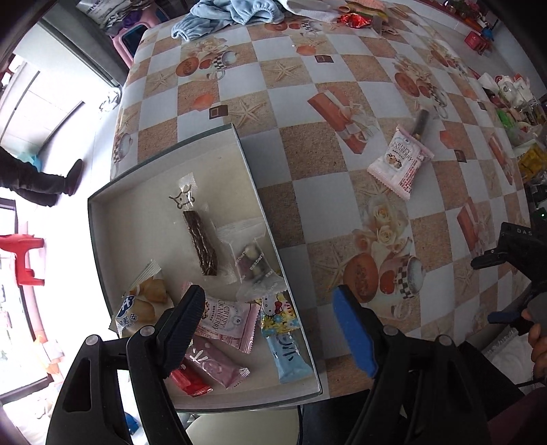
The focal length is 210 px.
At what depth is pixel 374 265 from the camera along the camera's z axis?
20.0 cm

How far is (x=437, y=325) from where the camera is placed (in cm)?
18.5

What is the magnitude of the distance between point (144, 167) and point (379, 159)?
0.853 feet

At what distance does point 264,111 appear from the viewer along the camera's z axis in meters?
0.222

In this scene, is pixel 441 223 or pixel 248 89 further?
pixel 248 89

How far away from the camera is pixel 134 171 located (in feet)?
0.643

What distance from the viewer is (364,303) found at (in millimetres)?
198

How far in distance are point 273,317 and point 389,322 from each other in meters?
0.134

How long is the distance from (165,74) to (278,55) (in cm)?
18.5

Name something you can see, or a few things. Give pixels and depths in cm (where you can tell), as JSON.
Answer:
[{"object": "red wrapper", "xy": [355, 18]}, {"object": "potato stick bag", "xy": [140, 304], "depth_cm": 17.0}, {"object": "blue cloth", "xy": [232, 13]}, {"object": "shallow white box", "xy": [143, 191], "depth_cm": 22.1}, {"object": "pink cranberry pack", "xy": [225, 318], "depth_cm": 18.6}, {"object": "blue bar", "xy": [291, 352], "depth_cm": 18.5}]

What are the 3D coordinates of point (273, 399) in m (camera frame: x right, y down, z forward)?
(0.005, 0.175, 0.171)

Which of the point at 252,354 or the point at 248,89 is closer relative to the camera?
the point at 252,354

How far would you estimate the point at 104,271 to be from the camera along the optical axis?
19.3cm

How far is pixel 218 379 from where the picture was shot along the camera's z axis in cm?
18.4

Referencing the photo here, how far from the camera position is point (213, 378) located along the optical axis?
0.185 metres

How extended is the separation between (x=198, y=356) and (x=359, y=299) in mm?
181

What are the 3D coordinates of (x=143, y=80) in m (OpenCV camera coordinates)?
(-0.217, -0.266, 0.243)
